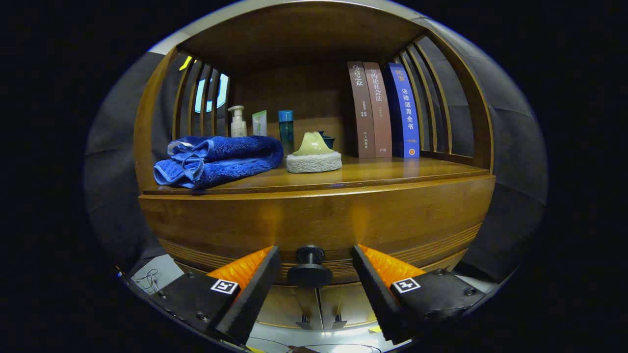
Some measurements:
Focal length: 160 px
Is it the soft blue towel at x=218, y=159 or the drawer at x=314, y=220 that's farther from the camera? Answer in a sentence. Answer: The soft blue towel is the more distant one.
Is it the surface at x=392, y=170 or the surface at x=244, y=240 that's farther from the camera? Answer in a sentence. Answer: The surface at x=392, y=170 is the more distant one.
Is it the surface at x=396, y=144 or the surface at x=300, y=247 that's farther from the camera? Answer in a sentence. Answer: The surface at x=396, y=144 is the more distant one.
What depth does the camera see the surface at x=425, y=259 at in cm? Tell me briefly. Answer: Maybe 13.8 centimeters.
Is distance camera to the surface at x=442, y=171 smaller than 7 centimeters? Answer: no
Can you tell how far the surface at x=252, y=195 is from the camera in cm? Answer in a sentence. Answer: It's roughly 12.9 centimeters from the lens.
